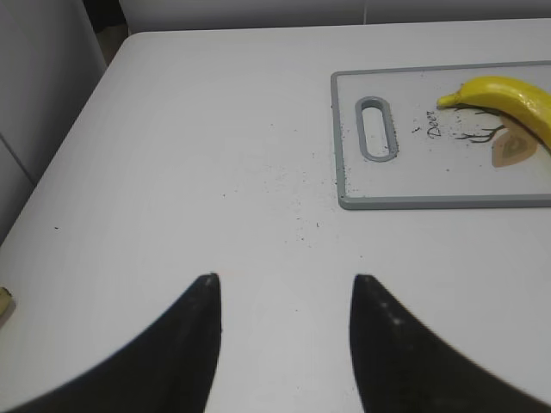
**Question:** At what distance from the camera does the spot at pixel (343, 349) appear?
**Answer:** Approximately 33.1 cm.

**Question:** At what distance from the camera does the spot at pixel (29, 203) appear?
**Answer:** Approximately 46.1 cm.

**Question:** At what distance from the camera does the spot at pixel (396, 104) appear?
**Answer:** Approximately 50.7 cm.

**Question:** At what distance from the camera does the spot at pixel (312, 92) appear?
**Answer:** Approximately 54.2 cm.

